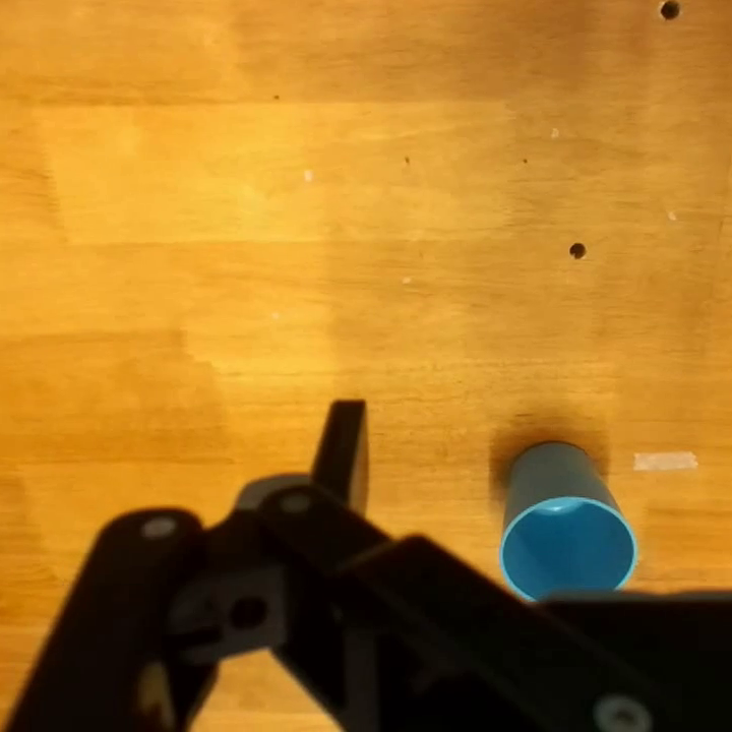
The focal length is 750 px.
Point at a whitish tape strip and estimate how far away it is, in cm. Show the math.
Pixel: (648, 461)
Edge pixels: (633, 462), (696, 460)
Apparent size = sqrt((696 - 633)^2 + (462 - 460)^2) = 63 px
Real size: about 4.1 cm
Distance = focal length * real size / apparent size = 750 * 4.1 / 63 = 48.8 cm
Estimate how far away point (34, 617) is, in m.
0.569
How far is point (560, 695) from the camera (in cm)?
6.9
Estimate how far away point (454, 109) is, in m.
0.417
